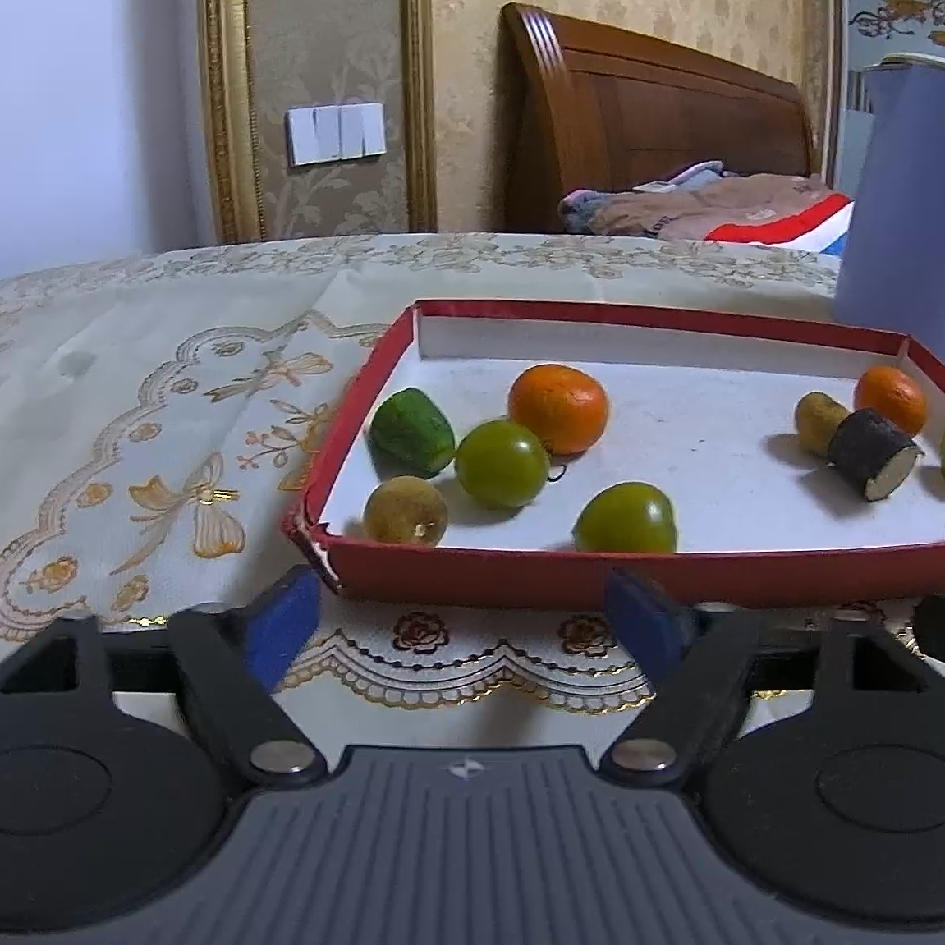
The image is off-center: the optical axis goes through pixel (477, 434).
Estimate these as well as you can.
Where would the cucumber chunk be in the camera's coordinate system (x right, y up, z backward)? Give x, y, z in cm. -2.1, -0.1, -24.6
